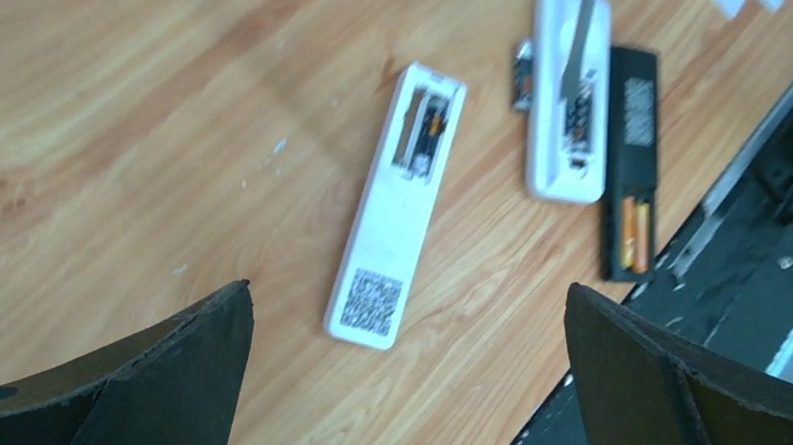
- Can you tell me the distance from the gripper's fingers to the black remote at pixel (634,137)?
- Approximately 24.6 cm.
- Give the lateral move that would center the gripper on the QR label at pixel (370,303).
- 2.0 cm left or so.
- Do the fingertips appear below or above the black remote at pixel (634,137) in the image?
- In the image, the fingertips are below the black remote at pixel (634,137).
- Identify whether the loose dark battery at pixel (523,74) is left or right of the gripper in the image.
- Right for the loose dark battery at pixel (523,74).
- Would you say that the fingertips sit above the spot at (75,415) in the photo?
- Yes.
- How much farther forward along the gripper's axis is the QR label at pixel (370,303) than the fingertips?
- The QR label at pixel (370,303): 6.1 cm.
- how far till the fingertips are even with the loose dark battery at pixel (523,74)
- Roughly 19.6 cm.
